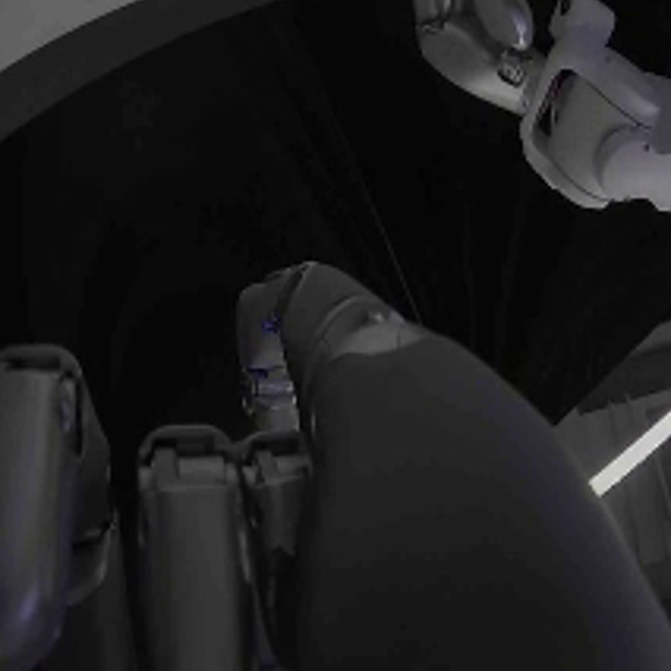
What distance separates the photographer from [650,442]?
152.6cm

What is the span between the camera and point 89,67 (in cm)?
33.5

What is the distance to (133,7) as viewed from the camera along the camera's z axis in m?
0.299

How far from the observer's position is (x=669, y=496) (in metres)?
1.762

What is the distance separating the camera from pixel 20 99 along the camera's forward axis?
0.280 m

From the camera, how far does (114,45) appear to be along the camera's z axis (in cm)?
33.6
